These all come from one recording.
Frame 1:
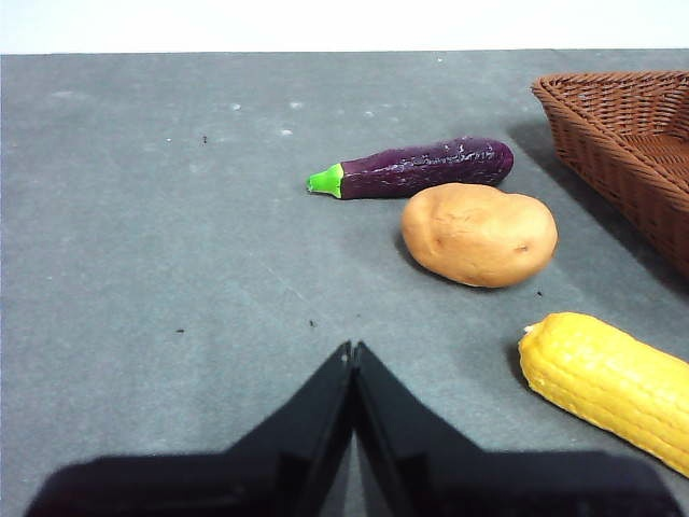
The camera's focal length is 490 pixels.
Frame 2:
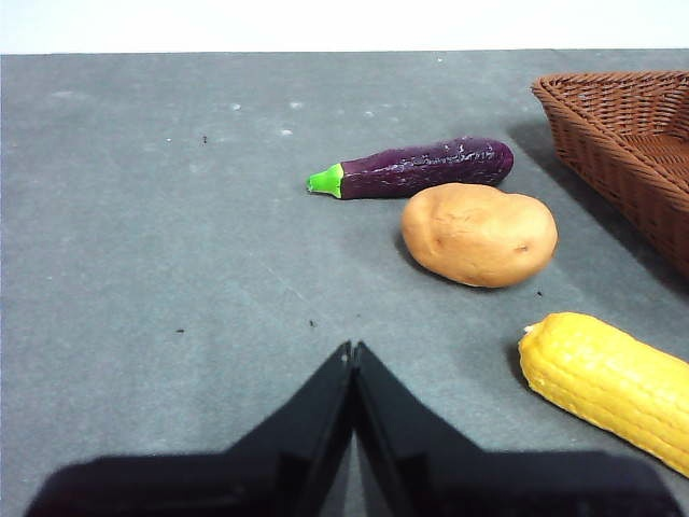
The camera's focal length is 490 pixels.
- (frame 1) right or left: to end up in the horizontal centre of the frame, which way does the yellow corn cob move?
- left
